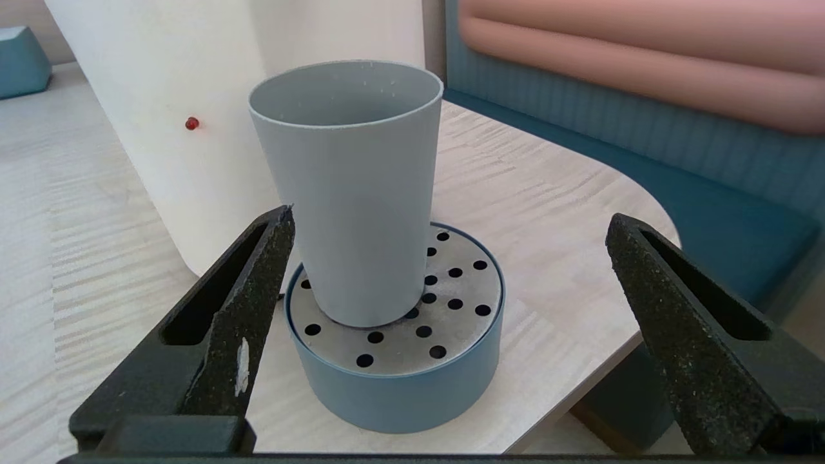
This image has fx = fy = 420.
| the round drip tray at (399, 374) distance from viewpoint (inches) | 7.5 |
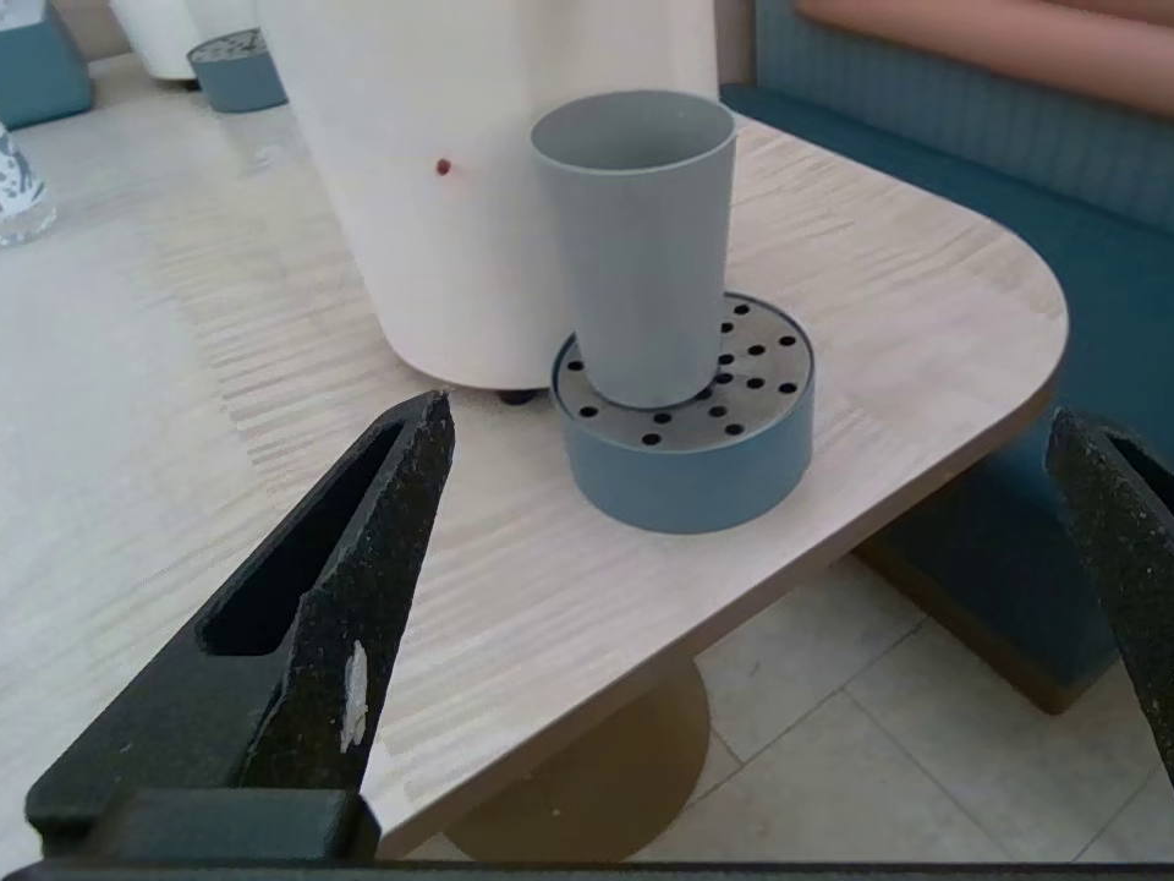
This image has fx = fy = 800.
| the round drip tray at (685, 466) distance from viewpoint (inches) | 12.9 |
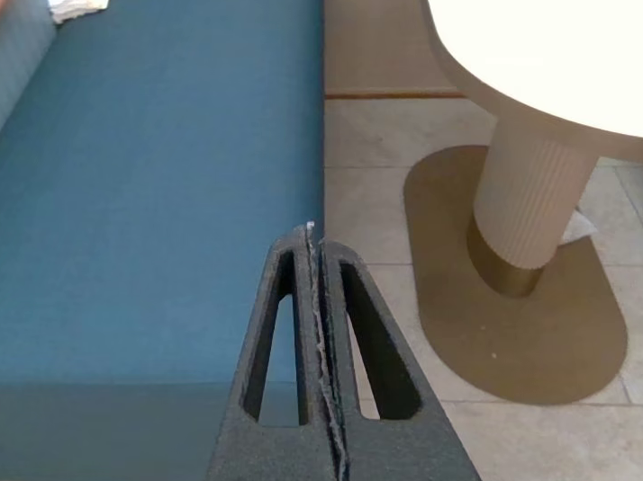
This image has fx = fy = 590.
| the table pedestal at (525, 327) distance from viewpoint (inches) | 43.4 |
